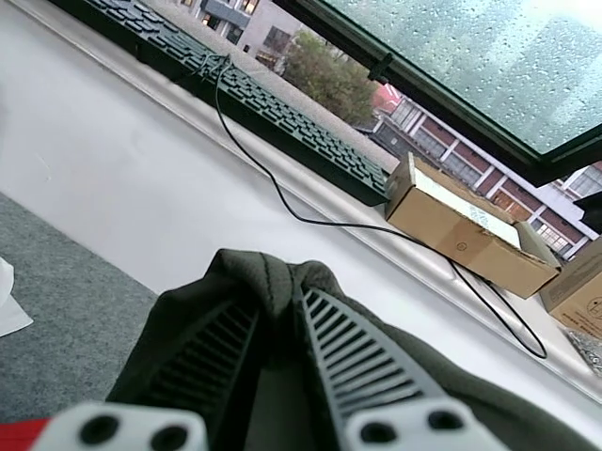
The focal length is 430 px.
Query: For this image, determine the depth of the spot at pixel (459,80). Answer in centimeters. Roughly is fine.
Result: ~72 cm.
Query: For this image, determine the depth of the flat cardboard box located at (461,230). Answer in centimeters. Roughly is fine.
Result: ~49 cm.
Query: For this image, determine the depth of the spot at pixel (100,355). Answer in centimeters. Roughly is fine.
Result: ~46 cm.
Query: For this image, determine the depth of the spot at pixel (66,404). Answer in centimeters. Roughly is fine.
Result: ~41 cm.
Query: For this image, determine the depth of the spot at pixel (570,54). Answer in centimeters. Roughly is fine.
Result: ~67 cm.
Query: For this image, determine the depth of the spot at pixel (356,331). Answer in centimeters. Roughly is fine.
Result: ~10 cm.
